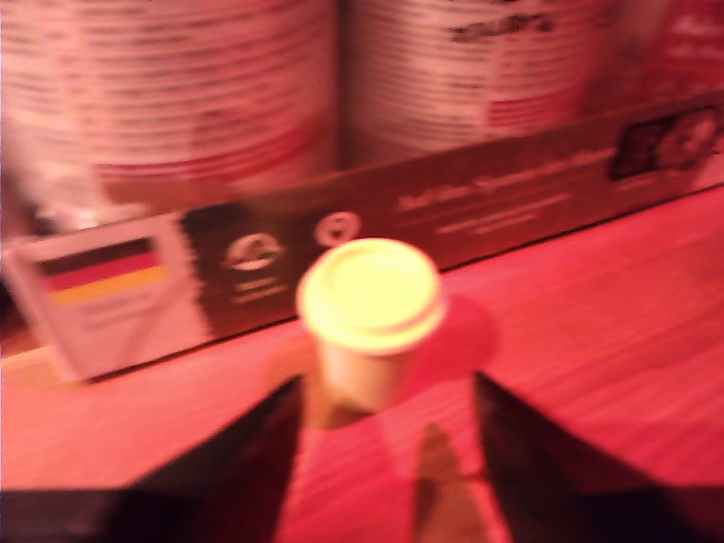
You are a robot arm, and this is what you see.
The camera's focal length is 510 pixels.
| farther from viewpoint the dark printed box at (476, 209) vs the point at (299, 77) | the dark printed box at (476, 209) |
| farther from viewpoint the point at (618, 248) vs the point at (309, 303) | the point at (618, 248) |
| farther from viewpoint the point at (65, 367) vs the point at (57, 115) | the point at (65, 367) |
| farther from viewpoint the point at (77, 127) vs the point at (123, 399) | the point at (123, 399) |
